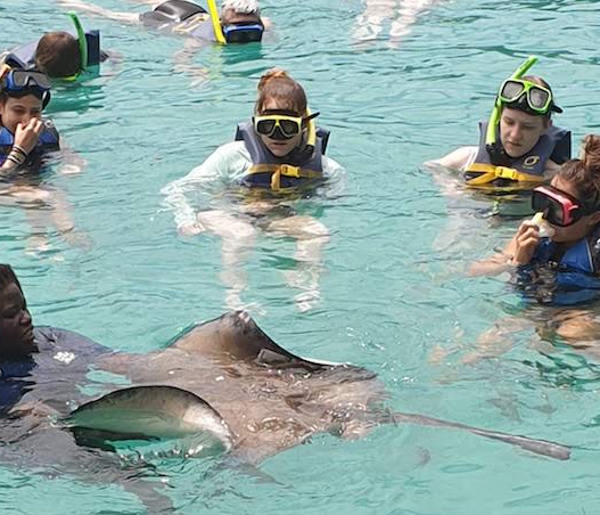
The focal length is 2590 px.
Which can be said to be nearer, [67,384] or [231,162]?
[67,384]

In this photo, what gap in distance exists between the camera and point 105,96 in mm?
19171

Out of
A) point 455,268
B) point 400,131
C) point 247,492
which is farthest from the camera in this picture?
point 400,131

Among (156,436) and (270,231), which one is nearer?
(156,436)

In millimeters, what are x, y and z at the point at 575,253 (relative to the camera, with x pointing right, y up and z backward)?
(1254, 18, -11791)

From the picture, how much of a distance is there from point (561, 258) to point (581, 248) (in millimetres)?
134

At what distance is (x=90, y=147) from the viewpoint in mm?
17173

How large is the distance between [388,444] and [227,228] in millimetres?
4447

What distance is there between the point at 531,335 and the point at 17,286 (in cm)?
265

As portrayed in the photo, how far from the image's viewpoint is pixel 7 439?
31.5 ft

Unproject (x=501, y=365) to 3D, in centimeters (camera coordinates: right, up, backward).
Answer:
(86, -46, -1110)

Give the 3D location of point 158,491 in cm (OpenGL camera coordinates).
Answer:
(-50, -83, -923)

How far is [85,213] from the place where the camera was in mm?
14871

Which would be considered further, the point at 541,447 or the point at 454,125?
the point at 454,125

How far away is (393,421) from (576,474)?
2.65 ft

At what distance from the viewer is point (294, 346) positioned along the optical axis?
460 inches

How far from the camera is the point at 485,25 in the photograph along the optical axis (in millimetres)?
21931

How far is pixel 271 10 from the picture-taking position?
23.4 metres

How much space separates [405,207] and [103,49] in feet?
22.6

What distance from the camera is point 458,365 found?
1116 centimetres

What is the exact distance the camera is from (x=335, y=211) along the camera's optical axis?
582 inches

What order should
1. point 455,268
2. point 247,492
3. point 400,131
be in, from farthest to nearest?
point 400,131, point 455,268, point 247,492

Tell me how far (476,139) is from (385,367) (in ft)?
20.1
